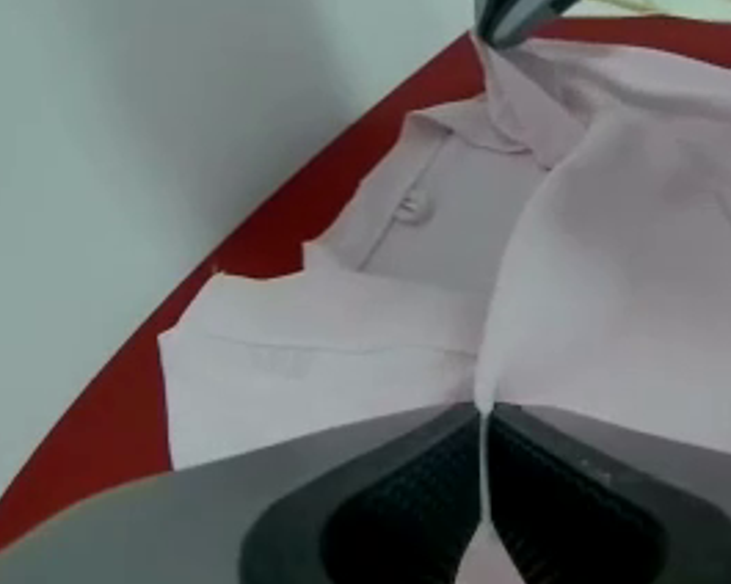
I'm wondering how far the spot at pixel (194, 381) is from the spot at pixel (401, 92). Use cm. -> 38.8 cm
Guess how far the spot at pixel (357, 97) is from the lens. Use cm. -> 43.7 cm
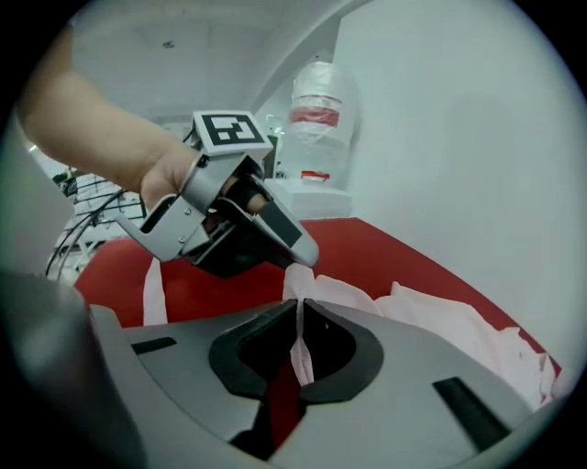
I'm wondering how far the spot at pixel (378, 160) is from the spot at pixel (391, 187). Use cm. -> 11.3 cm
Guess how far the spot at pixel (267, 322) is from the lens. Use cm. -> 7.1 cm
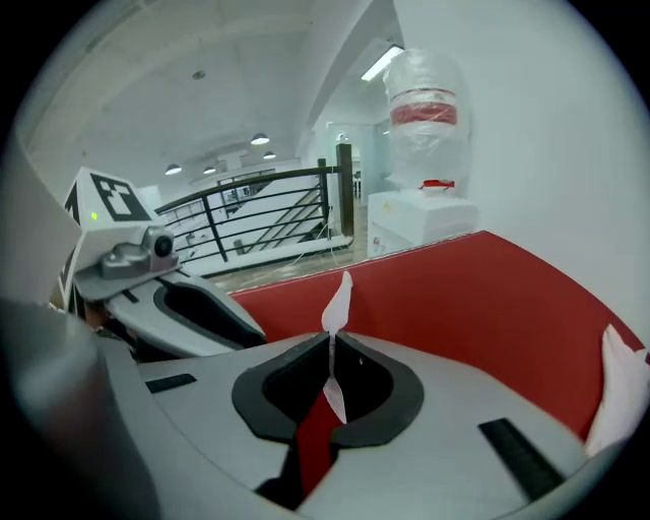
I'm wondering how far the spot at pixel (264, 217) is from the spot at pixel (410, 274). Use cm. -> 205.2 cm
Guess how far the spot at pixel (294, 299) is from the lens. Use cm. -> 22.0 cm
